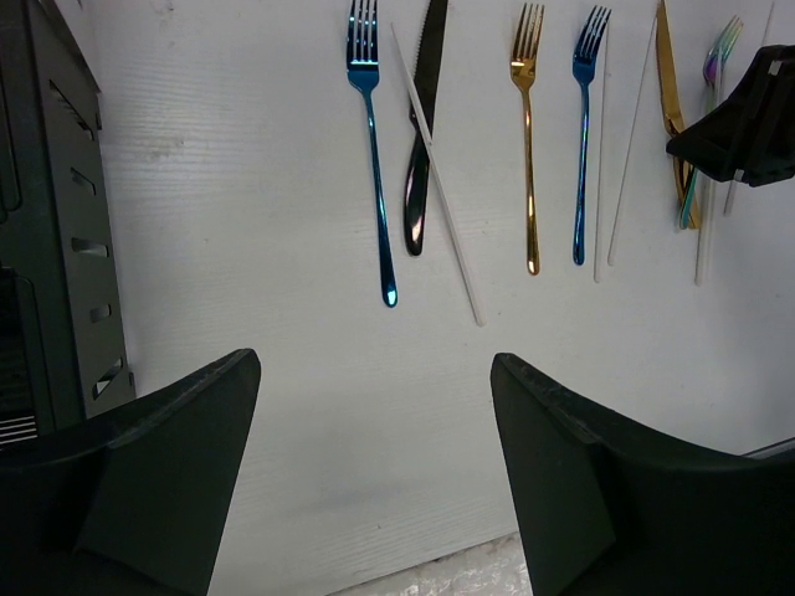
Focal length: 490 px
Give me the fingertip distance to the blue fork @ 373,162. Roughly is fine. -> 9 inches
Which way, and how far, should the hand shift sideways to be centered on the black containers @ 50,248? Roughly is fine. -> 5 inches to the left
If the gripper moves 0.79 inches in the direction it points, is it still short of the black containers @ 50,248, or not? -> Yes
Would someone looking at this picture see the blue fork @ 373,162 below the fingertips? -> No
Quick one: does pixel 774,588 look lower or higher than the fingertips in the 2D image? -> Lower
